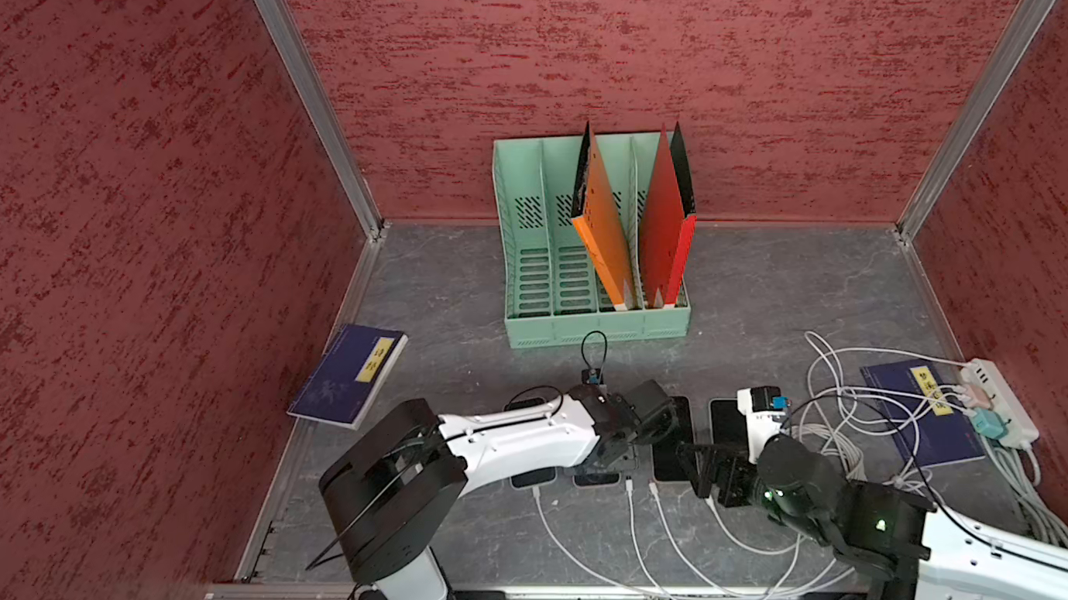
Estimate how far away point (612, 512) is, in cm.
85.4
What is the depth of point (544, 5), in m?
0.90
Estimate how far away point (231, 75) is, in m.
0.81
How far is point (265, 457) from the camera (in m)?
0.91
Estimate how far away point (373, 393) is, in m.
0.96
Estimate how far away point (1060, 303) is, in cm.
86.4
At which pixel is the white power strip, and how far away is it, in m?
(1021, 431), 0.901 m
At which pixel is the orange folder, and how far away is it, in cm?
(595, 217), 85.8 cm
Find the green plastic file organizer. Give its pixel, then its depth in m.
(554, 293), 1.113 m
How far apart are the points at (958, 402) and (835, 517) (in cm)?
53.1
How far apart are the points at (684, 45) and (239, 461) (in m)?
0.96
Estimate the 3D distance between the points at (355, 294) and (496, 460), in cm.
80.5
